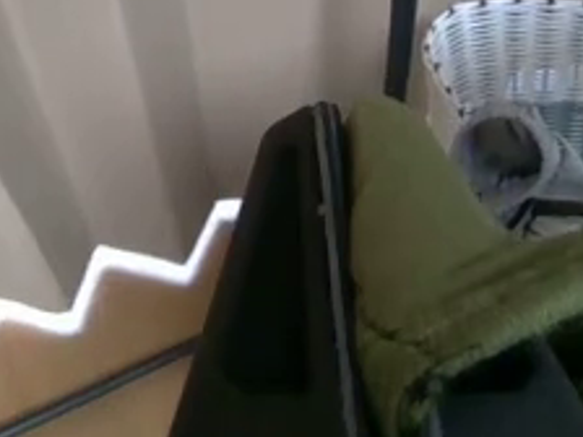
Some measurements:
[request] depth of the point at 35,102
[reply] About 0.935 m.
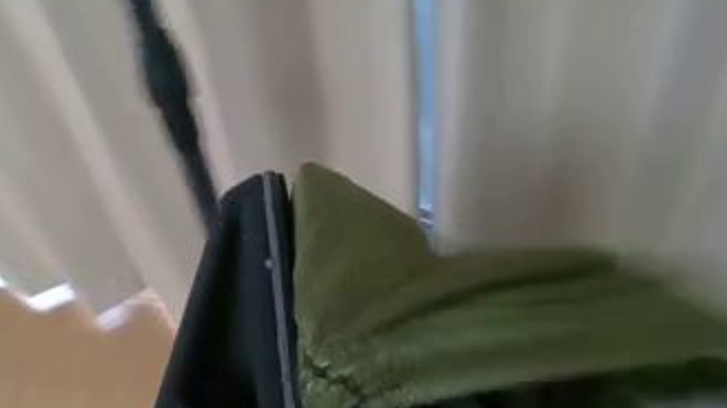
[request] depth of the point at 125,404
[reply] About 1.194 m.
